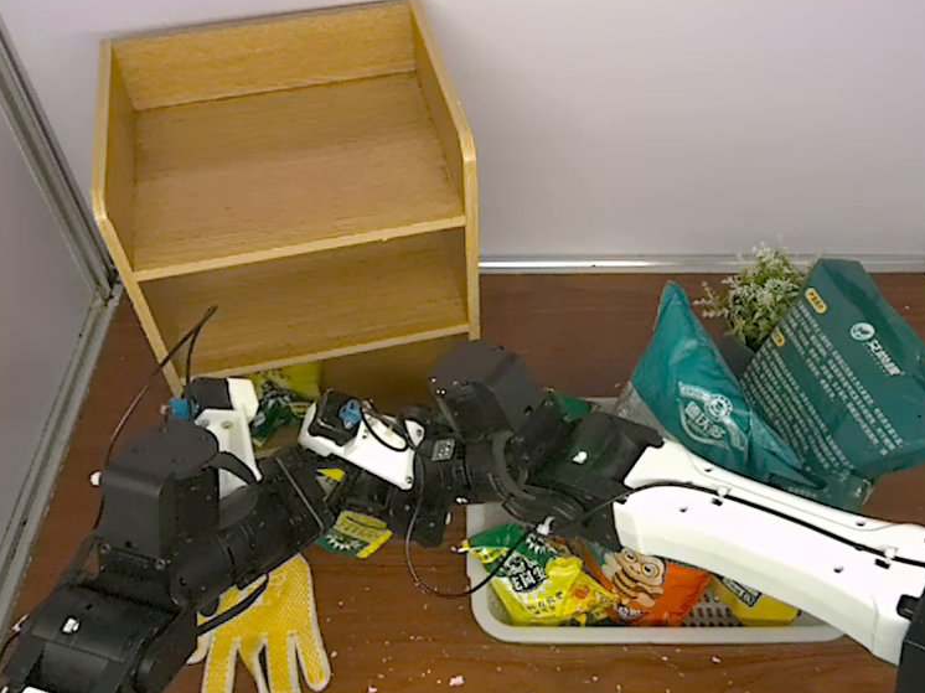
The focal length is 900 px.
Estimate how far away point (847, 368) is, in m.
0.782
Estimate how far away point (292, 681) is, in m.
0.877
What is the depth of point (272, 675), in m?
0.869
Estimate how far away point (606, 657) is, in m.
0.893
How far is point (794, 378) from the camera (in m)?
0.822
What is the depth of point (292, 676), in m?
0.878
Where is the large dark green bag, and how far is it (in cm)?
(847, 387), 77.5 cm
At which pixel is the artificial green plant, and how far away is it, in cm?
(754, 300), 96.4 cm
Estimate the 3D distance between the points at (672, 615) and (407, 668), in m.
0.265
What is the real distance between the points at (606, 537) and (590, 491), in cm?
4.0
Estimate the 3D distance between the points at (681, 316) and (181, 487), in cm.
46.6
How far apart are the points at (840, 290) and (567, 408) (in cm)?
28.3
